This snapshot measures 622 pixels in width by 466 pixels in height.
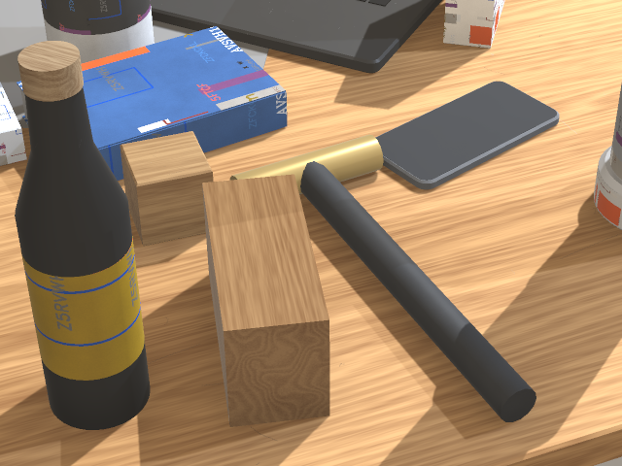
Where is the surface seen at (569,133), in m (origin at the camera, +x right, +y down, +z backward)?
(0.197, -0.076, -1.002)

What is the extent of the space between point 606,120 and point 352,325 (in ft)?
1.02

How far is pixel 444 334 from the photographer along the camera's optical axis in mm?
793

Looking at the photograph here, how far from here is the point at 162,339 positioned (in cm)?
82.3

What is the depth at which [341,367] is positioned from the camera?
2.627ft

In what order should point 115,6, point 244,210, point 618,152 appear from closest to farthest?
point 244,210, point 618,152, point 115,6

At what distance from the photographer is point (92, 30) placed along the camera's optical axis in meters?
1.04

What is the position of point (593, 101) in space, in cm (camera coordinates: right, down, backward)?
(22.3, -10.4, -103.8)

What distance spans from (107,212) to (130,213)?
24.2 centimetres

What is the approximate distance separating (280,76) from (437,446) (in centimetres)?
42.1

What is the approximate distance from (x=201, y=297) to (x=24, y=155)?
0.693ft

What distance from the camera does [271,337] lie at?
72.4 cm

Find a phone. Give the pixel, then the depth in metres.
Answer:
[464, 134], 0.988 metres

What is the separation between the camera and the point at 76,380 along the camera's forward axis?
73.8 centimetres

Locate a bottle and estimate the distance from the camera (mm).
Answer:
(78, 252), 682 mm

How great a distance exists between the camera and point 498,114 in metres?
1.01

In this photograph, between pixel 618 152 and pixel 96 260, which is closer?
pixel 96 260

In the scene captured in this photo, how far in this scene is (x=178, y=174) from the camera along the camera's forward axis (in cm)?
87.4

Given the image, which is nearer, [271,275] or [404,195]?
[271,275]
